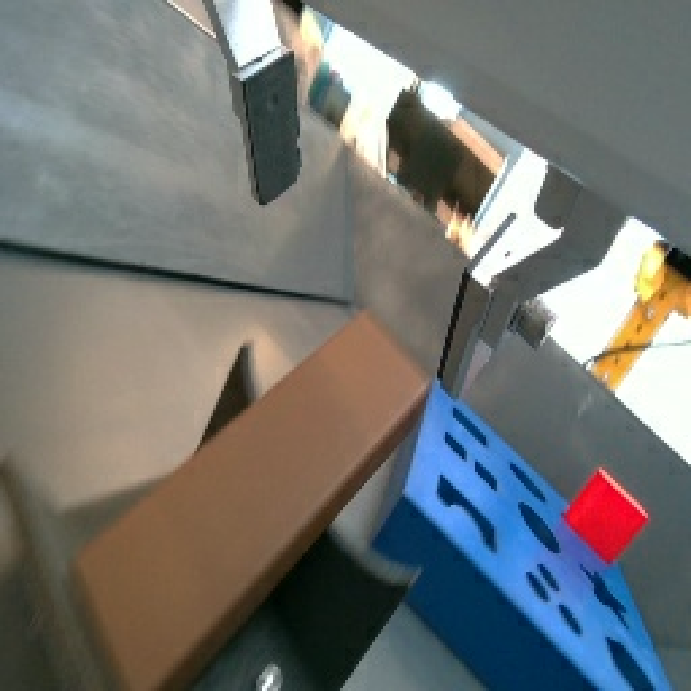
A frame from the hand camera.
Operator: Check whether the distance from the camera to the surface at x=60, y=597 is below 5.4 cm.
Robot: no
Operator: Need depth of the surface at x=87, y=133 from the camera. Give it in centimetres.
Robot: around 32.9 cm
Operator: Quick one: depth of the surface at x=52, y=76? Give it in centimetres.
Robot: around 31.1 cm
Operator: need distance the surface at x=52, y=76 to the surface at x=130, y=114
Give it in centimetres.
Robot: around 6.1 cm
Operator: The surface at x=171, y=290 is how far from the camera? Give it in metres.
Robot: around 0.372 m
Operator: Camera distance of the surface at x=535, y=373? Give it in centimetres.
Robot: around 54.7 cm
